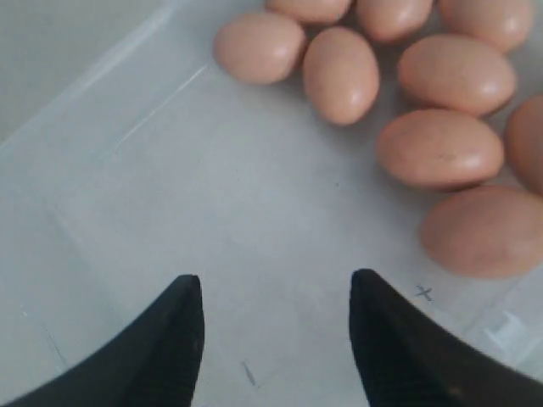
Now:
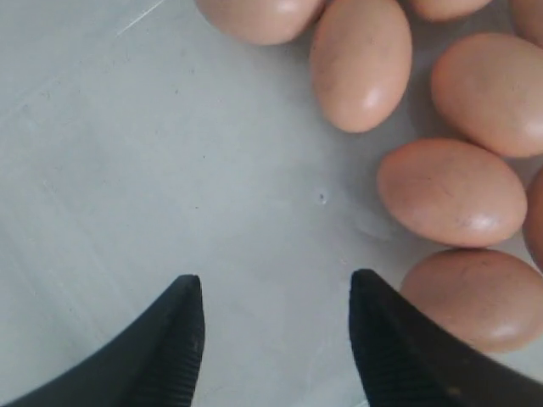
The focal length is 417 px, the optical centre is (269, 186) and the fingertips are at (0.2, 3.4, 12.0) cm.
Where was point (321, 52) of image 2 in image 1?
[308, 68]
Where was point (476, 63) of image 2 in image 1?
[424, 53]
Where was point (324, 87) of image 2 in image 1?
[315, 90]
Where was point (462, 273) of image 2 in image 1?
[465, 205]
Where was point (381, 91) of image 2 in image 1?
[358, 85]
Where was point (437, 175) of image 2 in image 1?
[419, 131]
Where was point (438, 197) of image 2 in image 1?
[424, 146]
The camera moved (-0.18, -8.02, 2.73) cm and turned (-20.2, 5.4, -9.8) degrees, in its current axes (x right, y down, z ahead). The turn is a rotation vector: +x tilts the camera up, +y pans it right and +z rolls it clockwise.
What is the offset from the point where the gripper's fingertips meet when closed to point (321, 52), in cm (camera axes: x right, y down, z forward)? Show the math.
Match in image 1: (308, 68)
Lens distortion: small
Without the rotation = (308, 68) rotated by (20.2, -5.4, 9.8) degrees = (309, -107)
Parallax in y = -107 - 52 = -159 px
Pixels from centre = -107 - 186 = -293 px
Depth = (focal length · move down - pixels from centre · move ahead) / parallax = (417 · (-8.02) - (-293) · 2.73) / (-159) = (-3344.34 - (-799.89)) / (-159) = -2544.45 / (-159) = 16.0 cm
Right of the camera = (x - centre x) · depth / focal length = (321 - 269) · 16.0 / 417 = 2.0 cm
Down from the camera = (y - centre y) · depth / focal length = (52 - 186) · 16.0 / 417 = -5.1 cm
Offset = (right, down, depth) - fingertips = (2.0, -5.1, 16.0) - (0.2, 3.4, 12.0) = (1.8, -8.5, 4.0) cm
Would the fingertips close on that exact spot? no
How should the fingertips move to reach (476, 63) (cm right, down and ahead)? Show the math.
Match in image 1: (424, 53)
Lens distortion: small
Without the rotation = (424, 53) rotated by (20.2, -5.4, 9.8) degrees = (442, -96)
Parallax in y = -96 - 63 = -159 px
Pixels from centre = -96 - 186 = -282 px
Depth = (focal length · move down - pixels from centre · move ahead) / parallax = (417 · (-8.02) - (-282) · 2.73) / (-159) = (-3344.34 - (-769.86)) / (-159) = -2574.48 / (-159) = 16.2 cm
Right of the camera ≈ 7.9 cm
Down from the camera ≈ -4.7 cm
Offset = (right, down, depth) - fingertips = (7.9, -4.7, 16.2) - (0.2, 3.4, 12.0) = (7.7, -8.1, 4.2) cm
Would the fingertips close on that exact spot? no
